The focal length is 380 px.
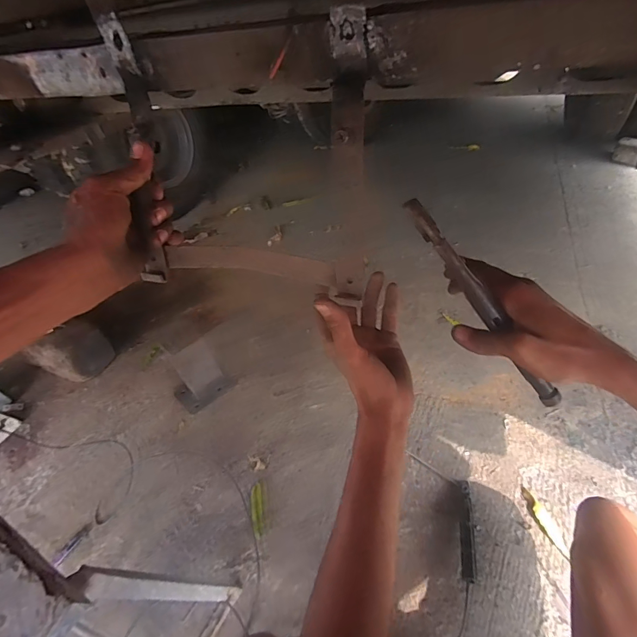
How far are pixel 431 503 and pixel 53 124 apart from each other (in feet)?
3.276

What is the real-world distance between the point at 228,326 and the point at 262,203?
95.0 cm

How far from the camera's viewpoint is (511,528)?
0.805 meters

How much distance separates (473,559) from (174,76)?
93.5 centimetres

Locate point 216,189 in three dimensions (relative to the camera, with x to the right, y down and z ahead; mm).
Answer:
(-669, -879, 2609)

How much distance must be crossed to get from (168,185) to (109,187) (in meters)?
2.117

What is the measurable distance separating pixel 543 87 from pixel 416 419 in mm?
847

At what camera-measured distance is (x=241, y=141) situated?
8.336 feet

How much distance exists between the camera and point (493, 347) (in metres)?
0.307

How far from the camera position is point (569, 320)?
298 mm

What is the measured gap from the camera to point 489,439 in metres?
0.954

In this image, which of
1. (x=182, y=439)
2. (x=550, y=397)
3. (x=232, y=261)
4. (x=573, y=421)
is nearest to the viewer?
(x=550, y=397)

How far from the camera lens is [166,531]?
988 mm

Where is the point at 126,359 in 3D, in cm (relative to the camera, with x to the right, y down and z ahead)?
(-66.0, 13.4, 143.4)

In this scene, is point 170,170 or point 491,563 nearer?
point 491,563

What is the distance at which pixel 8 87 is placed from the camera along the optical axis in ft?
1.379

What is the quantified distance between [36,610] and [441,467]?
0.752 meters

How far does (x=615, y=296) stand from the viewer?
1213 mm

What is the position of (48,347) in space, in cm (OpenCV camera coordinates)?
(-85.8, 8.4, 133.8)

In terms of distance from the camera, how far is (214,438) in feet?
3.763

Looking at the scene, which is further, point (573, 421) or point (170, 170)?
point (170, 170)

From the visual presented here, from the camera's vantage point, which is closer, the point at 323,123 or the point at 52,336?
the point at 52,336

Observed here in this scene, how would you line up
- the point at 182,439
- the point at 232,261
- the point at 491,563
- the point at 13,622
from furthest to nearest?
the point at 182,439 → the point at 491,563 → the point at 13,622 → the point at 232,261
